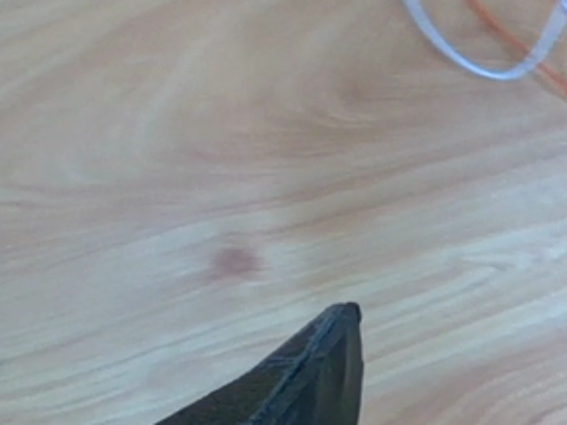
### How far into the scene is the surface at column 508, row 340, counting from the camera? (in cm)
About 32.8 cm

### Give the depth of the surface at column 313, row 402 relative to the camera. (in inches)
About 4.2 in

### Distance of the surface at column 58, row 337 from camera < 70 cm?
Yes

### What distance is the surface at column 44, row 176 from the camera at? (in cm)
About 32.8 cm

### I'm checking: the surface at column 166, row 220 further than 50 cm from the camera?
No

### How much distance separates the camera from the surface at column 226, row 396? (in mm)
About 106 mm

